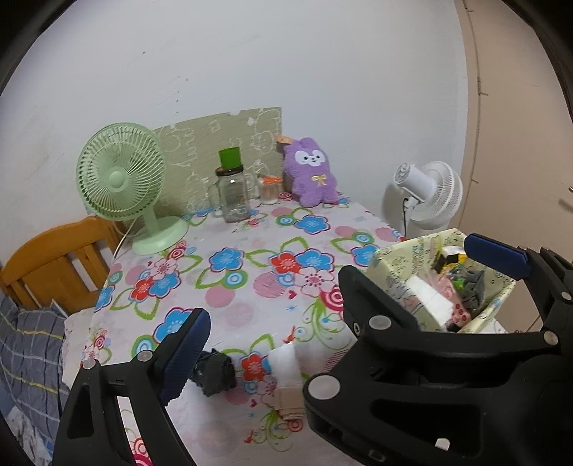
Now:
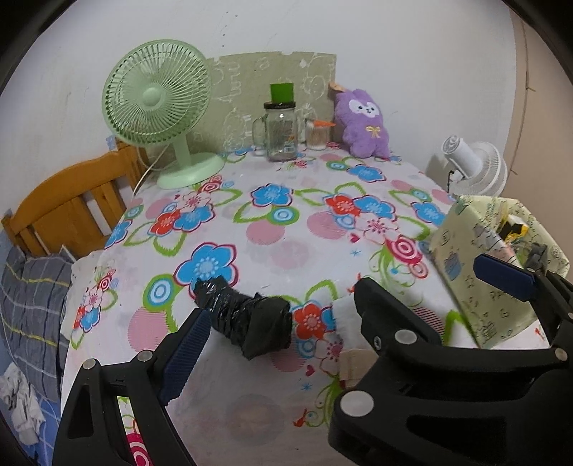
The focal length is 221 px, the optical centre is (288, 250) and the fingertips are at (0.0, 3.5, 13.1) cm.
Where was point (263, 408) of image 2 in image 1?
[222, 430]
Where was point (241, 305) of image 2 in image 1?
[199, 359]
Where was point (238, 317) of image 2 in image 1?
[199, 367]
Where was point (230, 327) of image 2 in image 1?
[194, 374]
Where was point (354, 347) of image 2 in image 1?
[282, 386]
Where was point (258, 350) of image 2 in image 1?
[213, 389]
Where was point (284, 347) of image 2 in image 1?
[231, 388]
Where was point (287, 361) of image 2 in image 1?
[237, 396]
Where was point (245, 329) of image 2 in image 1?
[203, 376]
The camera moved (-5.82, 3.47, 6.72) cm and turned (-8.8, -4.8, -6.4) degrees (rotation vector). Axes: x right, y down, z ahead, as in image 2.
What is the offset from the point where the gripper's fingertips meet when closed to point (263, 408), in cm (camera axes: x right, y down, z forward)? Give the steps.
Same point in image 1: (222, 430)
Lens distortion: too large to triangulate
Depth by eye ≈ 14.7 cm
Right of the camera ≈ -2.1 cm
Down from the camera ≈ 12.9 cm
Offset = (right, down, depth) - fingertips = (-2.1, 12.9, 14.7) - (0.0, 3.5, 13.1) = (-2.1, 9.4, 1.6) cm
Between the fingers? no
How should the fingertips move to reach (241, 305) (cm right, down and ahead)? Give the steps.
Same point in image 1: (199, 359)
Lens distortion: too large to triangulate
Depth by eye ≈ 18.5 cm
Right of the camera ≈ -4.1 cm
Down from the camera ≈ 4.8 cm
Offset = (right, down, depth) - fingertips = (-4.1, 4.8, 18.5) - (0.0, 3.5, 13.1) = (-4.1, 1.3, 5.4) cm
Between the fingers? no
